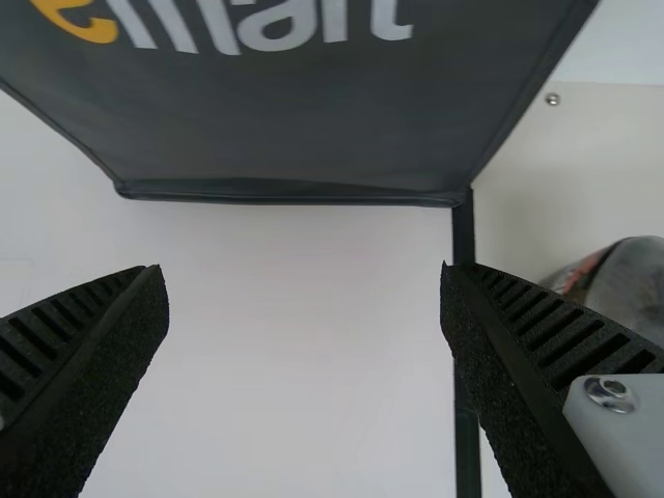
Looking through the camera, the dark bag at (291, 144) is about 25.2 cm away.
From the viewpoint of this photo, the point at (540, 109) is 36.9 cm away.
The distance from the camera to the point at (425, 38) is 16.7 cm.
